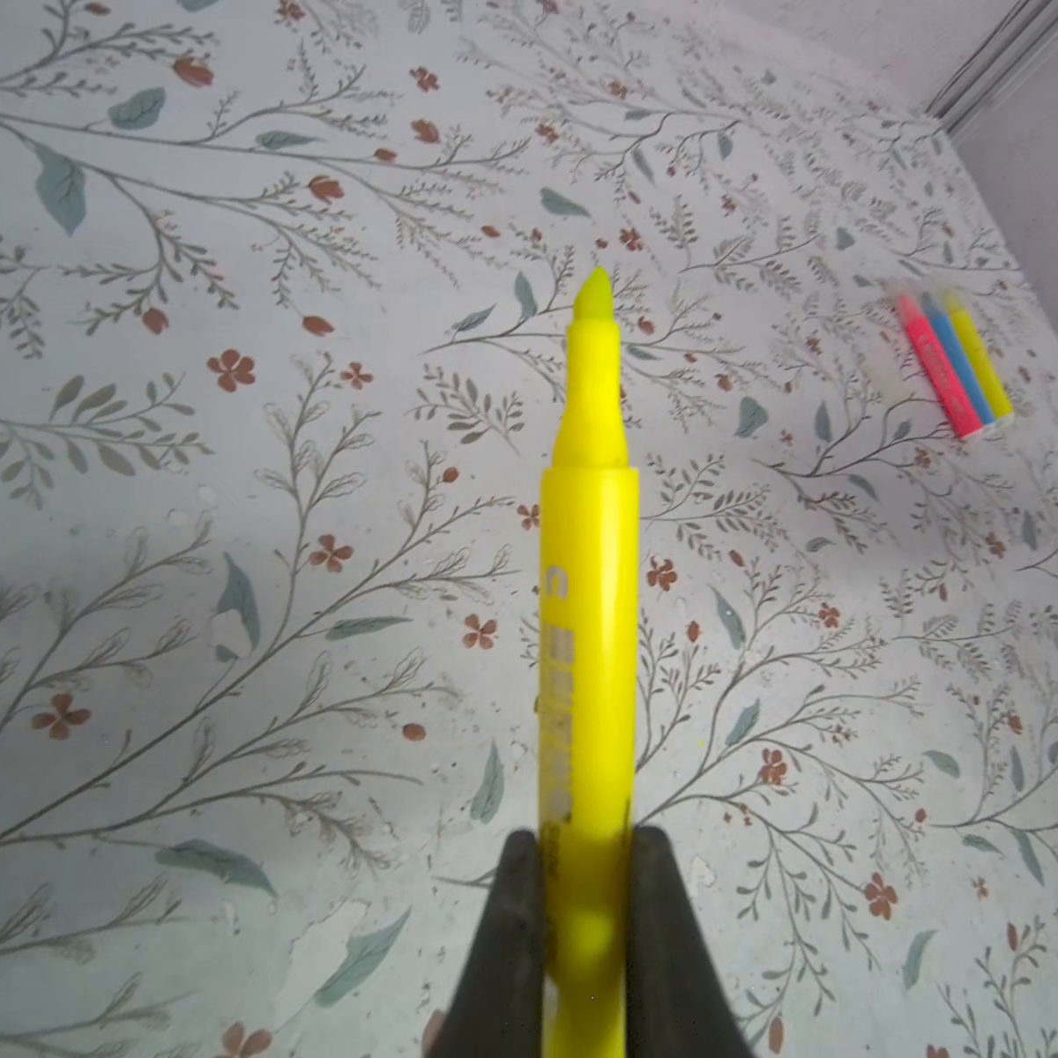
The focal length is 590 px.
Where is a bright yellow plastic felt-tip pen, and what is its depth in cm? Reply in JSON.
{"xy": [591, 487], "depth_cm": 8.4}
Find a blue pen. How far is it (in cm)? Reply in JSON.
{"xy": [932, 310], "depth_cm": 47.5}
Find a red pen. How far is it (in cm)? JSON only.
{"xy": [961, 413], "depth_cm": 43.6}
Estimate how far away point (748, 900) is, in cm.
24.3
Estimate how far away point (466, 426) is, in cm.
26.7
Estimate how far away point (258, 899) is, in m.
0.179
